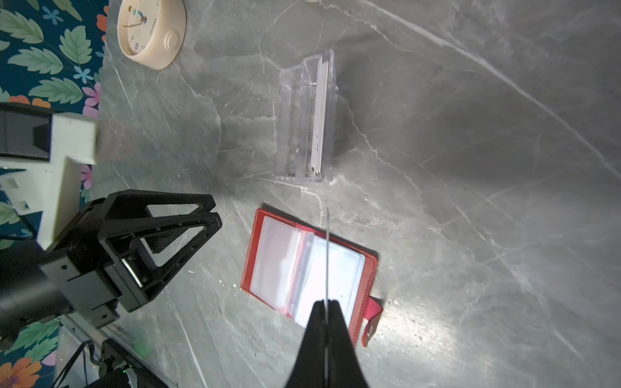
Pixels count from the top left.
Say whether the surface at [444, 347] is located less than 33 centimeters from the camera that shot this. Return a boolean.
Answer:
true
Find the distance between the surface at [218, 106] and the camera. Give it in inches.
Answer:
Close to 12.7 inches.
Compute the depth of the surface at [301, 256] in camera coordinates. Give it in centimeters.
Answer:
The camera is 25.4 centimeters from the surface at [301, 256].
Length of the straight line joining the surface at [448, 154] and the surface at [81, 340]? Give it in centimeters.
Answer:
About 77.6 centimeters.
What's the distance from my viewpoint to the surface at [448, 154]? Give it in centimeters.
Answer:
19.9 centimeters or so.
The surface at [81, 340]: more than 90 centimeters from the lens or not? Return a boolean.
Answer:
false
